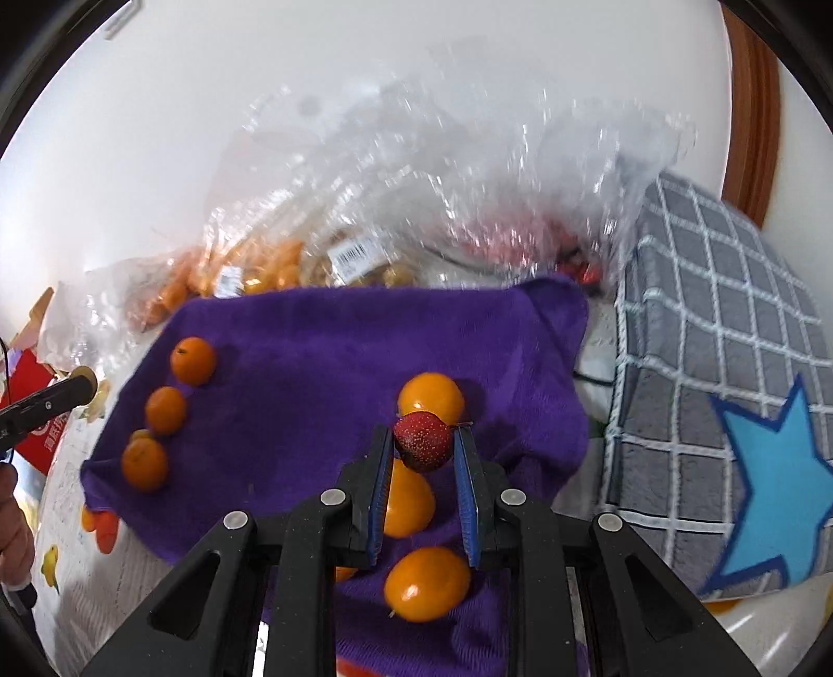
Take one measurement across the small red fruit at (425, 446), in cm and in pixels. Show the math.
Physical size ≈ 2.3 cm
Endpoints: (418, 411), (430, 471)
Size in the image = sqrt((430 - 418)^2 + (471 - 411)^2) = 61 px
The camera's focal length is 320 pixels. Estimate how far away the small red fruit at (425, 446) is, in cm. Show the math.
Depth = focal length * physical size / size in the image = 320 * 2.3 / 61 = 12.1 cm
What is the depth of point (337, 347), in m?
0.230
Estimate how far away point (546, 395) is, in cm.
13.8
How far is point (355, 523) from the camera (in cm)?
6.9
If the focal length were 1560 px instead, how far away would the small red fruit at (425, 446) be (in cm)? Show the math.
Depth = focal length * physical size / size in the image = 1560 * 2.3 / 61 = 58.8 cm
